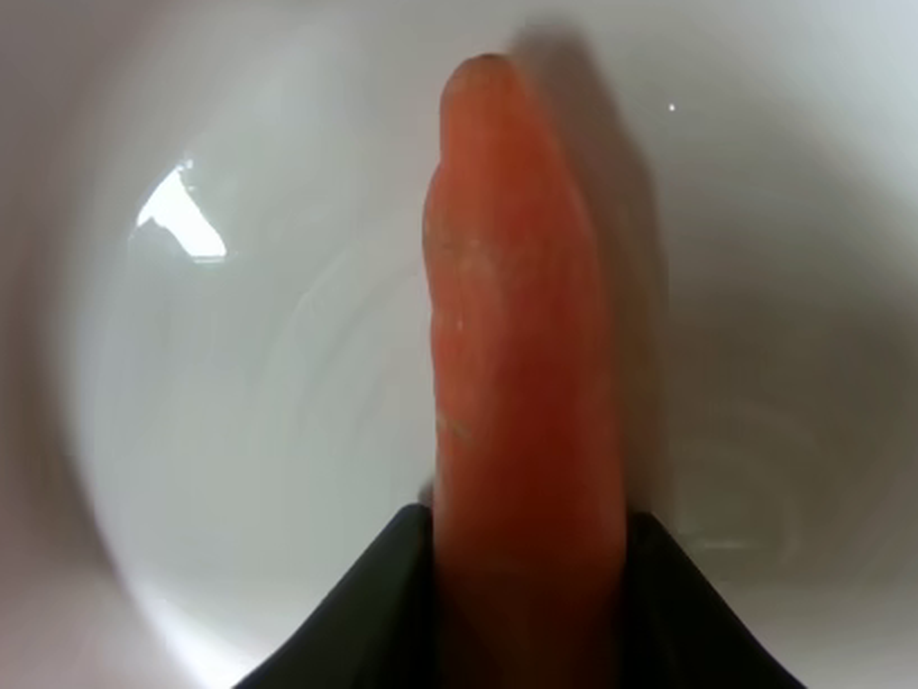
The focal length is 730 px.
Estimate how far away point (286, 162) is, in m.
0.079
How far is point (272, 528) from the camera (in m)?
0.100
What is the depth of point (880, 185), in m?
0.079
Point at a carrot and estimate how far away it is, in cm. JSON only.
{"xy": [528, 420], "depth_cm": 7.5}
